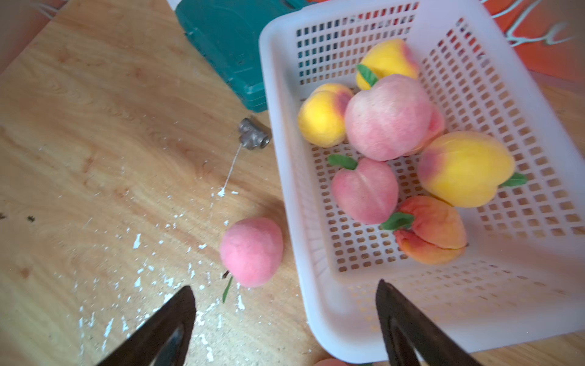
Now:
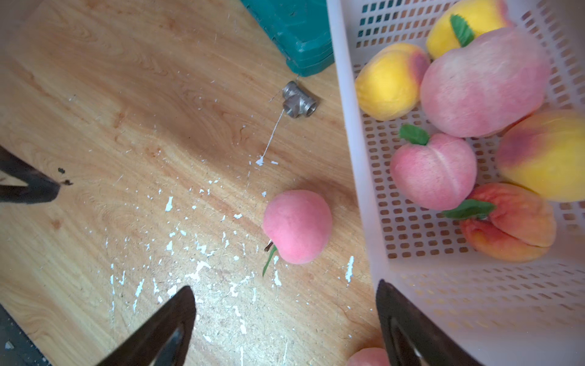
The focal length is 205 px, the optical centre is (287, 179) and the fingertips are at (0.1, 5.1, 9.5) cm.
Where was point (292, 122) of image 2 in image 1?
[249, 153]
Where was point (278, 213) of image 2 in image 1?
[230, 242]
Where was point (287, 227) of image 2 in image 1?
[237, 255]
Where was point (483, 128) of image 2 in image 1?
[392, 153]
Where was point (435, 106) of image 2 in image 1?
[353, 138]
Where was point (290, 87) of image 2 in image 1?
[244, 124]
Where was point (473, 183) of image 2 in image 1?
[396, 198]
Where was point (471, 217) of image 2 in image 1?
[400, 228]
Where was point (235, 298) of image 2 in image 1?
[201, 327]
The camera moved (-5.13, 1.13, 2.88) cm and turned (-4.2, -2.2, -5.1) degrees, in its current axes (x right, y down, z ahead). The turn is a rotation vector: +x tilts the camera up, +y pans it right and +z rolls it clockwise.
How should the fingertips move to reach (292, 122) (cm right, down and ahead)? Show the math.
Match in image 1: (249, 153)
Lens distortion: small
With the camera's turn undone = (249, 153) rotated by (4.2, 2.2, 5.1) degrees = (260, 135)
Parallax in x = 260 - 292 = -32 px
Pixels from centre = 260 - 287 = -27 px
Depth = (focal length * move right - pixels from centre * move ahead) / parallax = (205 * (-5.13) - (-27) * 2.88) / (-32) = (-1051.65 - (-77.76)) / (-32) = -973.89 / (-32) = 30.4 cm
Right of the camera: about 0.7 cm
Down from the camera: about -8.0 cm
Offset = (right, down, depth) - fingertips = (0.7, -8.0, 30.4) - (0.1, 5.1, 9.5) = (0.6, -13.1, 20.9) cm
Would closing now pinch that exact spot? no
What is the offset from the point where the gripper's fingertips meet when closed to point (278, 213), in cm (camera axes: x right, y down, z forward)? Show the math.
Match in image 1: (230, 242)
Lens distortion: small
With the camera's turn undone = (230, 242) rotated by (4.2, 2.2, 5.1) degrees = (235, 221)
Parallax in x = 235 - 278 = -43 px
Pixels from centre = 235 - 287 = -52 px
Depth = (focal length * move right - pixels from centre * move ahead) / parallax = (205 * (-5.13) - (-52) * 2.88) / (-43) = (-1051.65 - (-149.76)) / (-43) = -901.89 / (-43) = 21.0 cm
Right of the camera: about -0.8 cm
Down from the camera: about 3.2 cm
Offset = (right, down, depth) - fingertips = (-0.8, 3.2, 21.0) - (0.1, 5.1, 9.5) = (-0.9, -1.9, 11.5) cm
Would closing now pinch that exact spot? no
